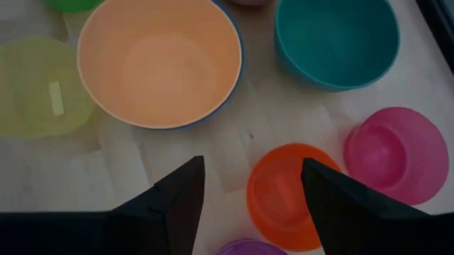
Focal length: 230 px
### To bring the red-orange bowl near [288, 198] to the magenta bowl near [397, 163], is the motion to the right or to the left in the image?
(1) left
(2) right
(2) right

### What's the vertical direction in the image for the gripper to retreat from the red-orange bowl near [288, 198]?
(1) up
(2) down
(1) up

